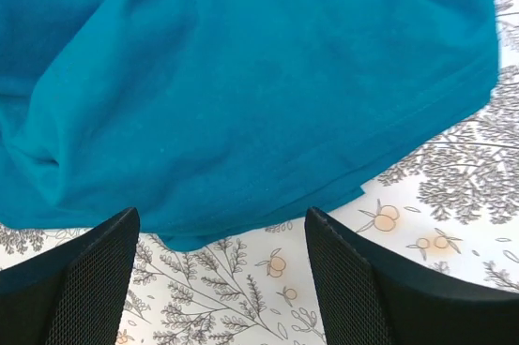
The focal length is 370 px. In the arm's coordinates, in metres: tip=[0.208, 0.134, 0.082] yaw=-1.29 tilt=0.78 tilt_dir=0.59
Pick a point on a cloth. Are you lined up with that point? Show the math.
Cloth: at (154, 75)
Where the gripper would land, going straight down: (252, 190)
Error right in the picture: about -0.044 m
Error up in the picture: about 0.060 m
Picture right, in the arm's axes = (cos(yaw), sin(yaw)) = (cos(-1.29), sin(-1.29)) = (0.277, -0.961)
Picture up, in the arm's axes = (-sin(yaw), cos(yaw)) = (0.961, 0.277)
Move = error right * picture right + error up * picture up = -0.044 * (0.277, -0.961) + 0.060 * (0.961, 0.277) = (0.045, 0.059) m
New position = tip + move = (0.208, 0.134) + (0.045, 0.059) = (0.253, 0.193) m
Distance to move = sqrt(0.045^2 + 0.059^2) = 0.074 m
Lined up (within 0.02 m)? 0.074 >= 0.02, so no
